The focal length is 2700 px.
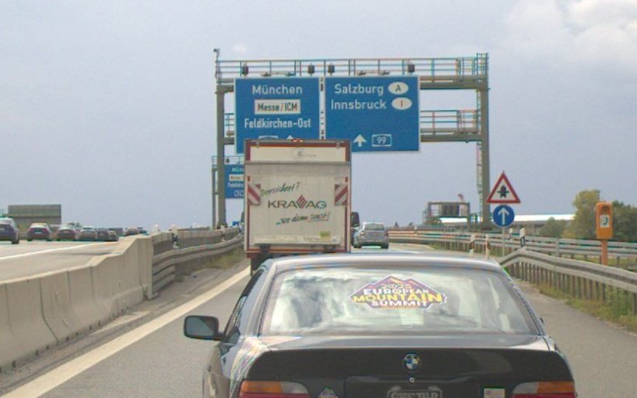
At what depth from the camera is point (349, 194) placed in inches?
2152

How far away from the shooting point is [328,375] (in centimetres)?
1106

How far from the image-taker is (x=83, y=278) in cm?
3374

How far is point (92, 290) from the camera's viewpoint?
115 ft

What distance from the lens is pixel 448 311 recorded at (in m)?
11.6

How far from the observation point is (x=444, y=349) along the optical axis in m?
11.1

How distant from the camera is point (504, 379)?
11040mm

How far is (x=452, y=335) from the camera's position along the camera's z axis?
1338 centimetres

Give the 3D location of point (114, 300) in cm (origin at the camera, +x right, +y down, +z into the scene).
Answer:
(-287, 142, 3803)

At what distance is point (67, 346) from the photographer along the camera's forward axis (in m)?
29.8
